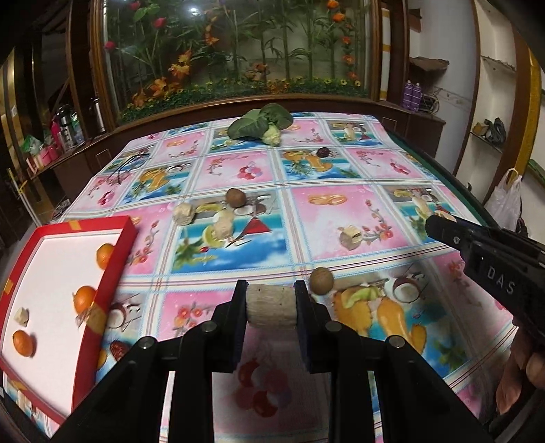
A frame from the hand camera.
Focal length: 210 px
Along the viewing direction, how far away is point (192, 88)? Roughly 105.8cm.
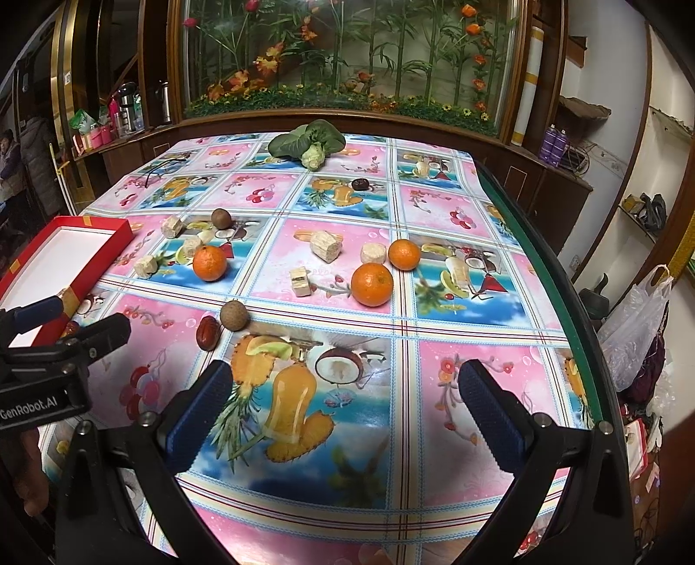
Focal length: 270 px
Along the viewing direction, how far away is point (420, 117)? Roughly 108.0cm.
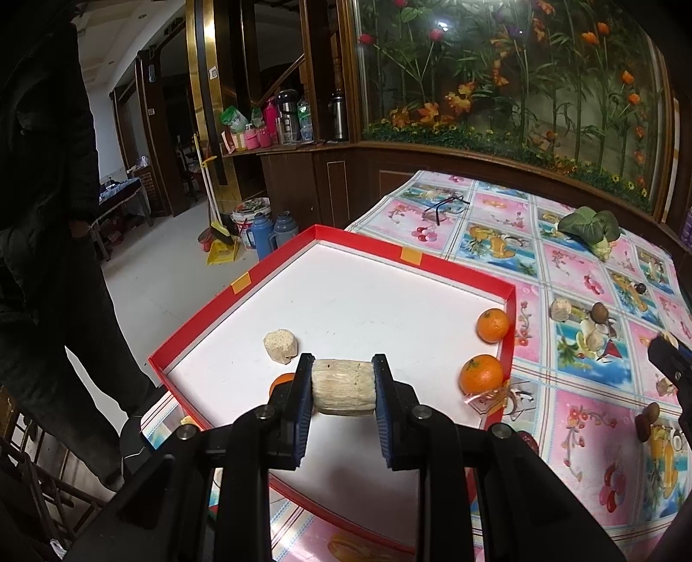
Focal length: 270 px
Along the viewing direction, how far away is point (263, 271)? Roughly 28.6cm.
